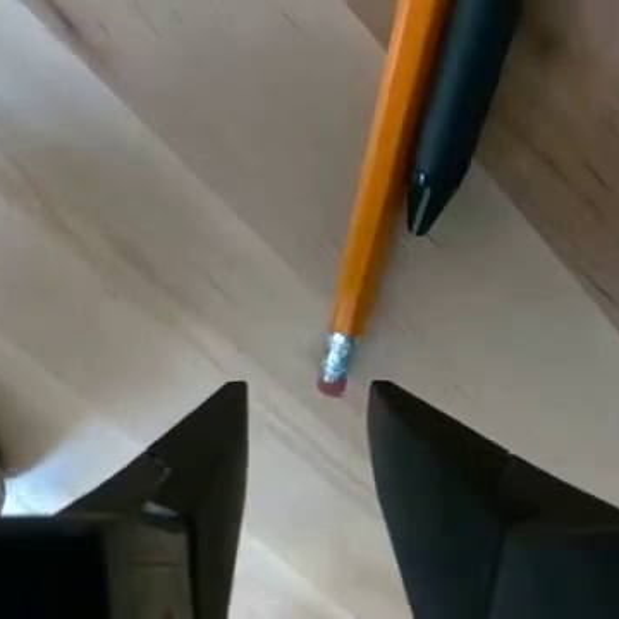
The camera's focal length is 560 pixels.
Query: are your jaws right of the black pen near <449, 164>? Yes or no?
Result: No.
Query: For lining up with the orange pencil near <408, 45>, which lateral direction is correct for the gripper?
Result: Right.
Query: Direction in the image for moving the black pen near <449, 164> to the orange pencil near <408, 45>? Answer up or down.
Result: Up.
